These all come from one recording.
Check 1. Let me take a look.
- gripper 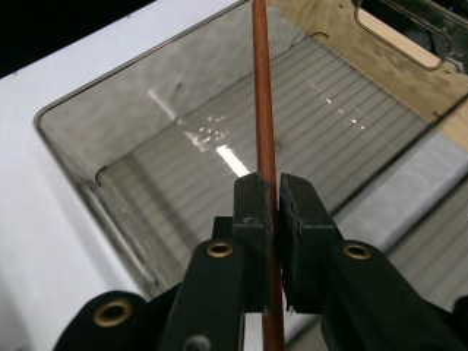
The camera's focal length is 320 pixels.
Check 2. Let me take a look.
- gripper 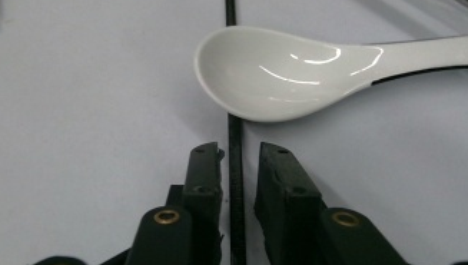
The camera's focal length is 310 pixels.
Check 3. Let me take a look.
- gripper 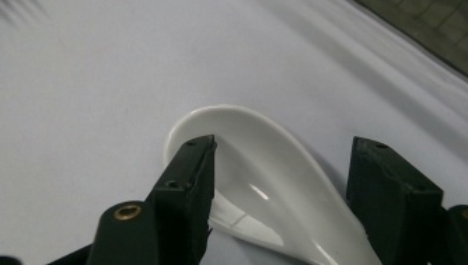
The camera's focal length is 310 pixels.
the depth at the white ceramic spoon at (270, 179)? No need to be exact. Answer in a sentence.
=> The white ceramic spoon at (270, 179) sits 4 inches from the camera.
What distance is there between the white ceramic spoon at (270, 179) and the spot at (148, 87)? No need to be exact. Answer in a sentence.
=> The white ceramic spoon at (270, 179) and the spot at (148, 87) sit about 3 inches from each other.
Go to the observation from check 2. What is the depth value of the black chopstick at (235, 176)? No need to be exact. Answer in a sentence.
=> Judging by eye, the black chopstick at (235, 176) is 4 inches from the camera.
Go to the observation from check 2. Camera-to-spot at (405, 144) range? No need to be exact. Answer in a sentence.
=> The range from the camera to the spot at (405, 144) is 5 inches.
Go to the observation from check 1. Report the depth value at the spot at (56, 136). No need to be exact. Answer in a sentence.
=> The spot at (56, 136) appears at a camera distance of 8 inches.
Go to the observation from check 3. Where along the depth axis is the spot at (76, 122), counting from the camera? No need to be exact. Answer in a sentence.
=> The camera is separated from the spot at (76, 122) by 5 inches.
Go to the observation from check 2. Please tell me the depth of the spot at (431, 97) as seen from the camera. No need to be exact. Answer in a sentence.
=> The depth of the spot at (431, 97) is 5 inches.
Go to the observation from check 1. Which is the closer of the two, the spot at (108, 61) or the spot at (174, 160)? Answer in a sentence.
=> Between the spot at (108, 61) and the spot at (174, 160), the one more in the foreground is the spot at (174, 160).
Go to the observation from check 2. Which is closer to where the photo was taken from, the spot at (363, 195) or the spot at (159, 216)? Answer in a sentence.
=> Depth-wise, of the spot at (363, 195) and the spot at (159, 216), the nearer is the spot at (159, 216).
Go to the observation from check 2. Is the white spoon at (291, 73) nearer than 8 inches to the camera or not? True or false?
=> true
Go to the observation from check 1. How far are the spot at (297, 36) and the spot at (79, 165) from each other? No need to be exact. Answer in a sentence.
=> A string stretched from the spot at (297, 36) to the spot at (79, 165) would measure 9 inches.
